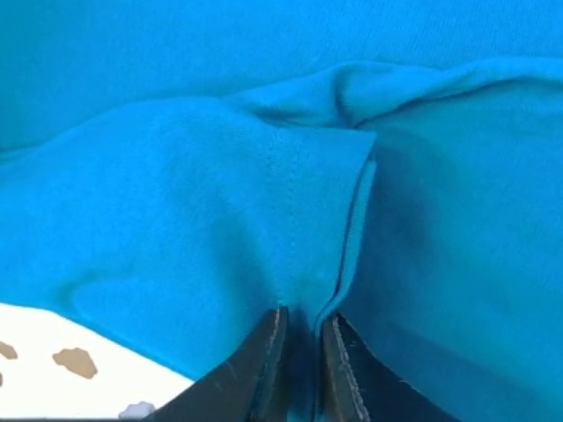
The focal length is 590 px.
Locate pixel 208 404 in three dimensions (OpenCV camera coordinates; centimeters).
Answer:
(-1.1, 2.9, 8.6)

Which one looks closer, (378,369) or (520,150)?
(378,369)

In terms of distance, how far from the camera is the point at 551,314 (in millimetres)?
146

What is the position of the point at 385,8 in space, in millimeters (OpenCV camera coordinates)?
(28, -54, 158)

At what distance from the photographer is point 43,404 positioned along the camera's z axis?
0.21m

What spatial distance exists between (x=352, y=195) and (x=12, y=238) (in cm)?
9.9

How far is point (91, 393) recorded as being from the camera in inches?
8.08

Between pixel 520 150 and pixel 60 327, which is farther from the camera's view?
pixel 60 327

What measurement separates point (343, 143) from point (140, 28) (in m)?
0.08

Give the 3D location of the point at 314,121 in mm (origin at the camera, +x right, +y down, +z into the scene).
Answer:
(9, -23, 155)

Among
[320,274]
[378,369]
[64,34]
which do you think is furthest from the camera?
[64,34]

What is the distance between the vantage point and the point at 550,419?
148mm

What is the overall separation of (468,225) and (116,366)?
127 mm

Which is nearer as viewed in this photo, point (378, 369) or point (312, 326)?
point (378, 369)

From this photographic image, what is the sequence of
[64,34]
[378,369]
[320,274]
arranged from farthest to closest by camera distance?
[64,34]
[320,274]
[378,369]

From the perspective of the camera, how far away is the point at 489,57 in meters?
0.15

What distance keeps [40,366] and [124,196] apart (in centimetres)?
9.6

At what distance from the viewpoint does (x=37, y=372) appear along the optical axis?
213mm

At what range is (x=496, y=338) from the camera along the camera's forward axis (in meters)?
0.15

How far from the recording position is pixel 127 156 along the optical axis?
0.15m

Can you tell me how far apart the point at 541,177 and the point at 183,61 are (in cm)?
10.8

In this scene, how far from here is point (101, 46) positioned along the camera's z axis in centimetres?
19.2

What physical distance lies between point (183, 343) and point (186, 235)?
0.100ft
